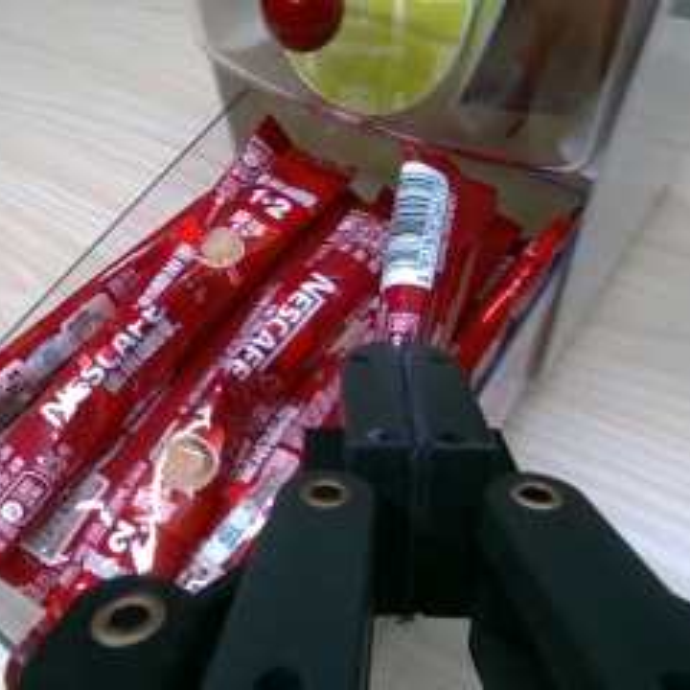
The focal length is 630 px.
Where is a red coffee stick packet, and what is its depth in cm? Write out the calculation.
Location: (99, 395)
Edges: (108, 326), (165, 379)
Span in the image = √((165 − 108)² + (379 − 326)²) = 78 px
Real span ≈ 2.0 cm
Depth = focal length × real span ÷ span in the image = 630 × 2.0 ÷ 78 = 16.2 cm
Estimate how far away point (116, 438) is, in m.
0.165
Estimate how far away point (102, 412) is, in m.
0.157
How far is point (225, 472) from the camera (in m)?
0.157
